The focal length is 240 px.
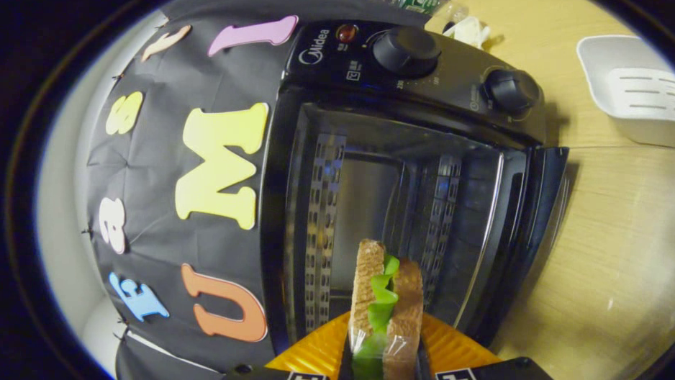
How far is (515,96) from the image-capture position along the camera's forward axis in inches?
3.70

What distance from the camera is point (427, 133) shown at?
0.135 m

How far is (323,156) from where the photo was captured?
0.212 meters

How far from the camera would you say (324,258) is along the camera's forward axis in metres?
0.227

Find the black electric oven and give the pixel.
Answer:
[413,70]

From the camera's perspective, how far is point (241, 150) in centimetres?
54.3

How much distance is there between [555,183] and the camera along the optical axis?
0.100 m

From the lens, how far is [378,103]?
11.2 cm

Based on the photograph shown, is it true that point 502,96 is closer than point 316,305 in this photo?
Yes

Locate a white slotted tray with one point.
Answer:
(643, 88)

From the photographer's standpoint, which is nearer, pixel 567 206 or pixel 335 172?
pixel 567 206

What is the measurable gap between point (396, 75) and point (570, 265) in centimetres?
17.9

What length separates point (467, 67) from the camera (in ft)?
0.343

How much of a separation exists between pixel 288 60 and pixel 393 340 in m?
0.159

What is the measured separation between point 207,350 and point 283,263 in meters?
0.913

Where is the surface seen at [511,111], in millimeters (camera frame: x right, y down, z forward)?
(103, -62, 106)

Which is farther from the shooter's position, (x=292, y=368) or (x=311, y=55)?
(x=311, y=55)

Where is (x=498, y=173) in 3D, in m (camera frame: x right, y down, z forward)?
(0.118, -0.018, 0.142)

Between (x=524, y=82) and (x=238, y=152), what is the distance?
0.580 m
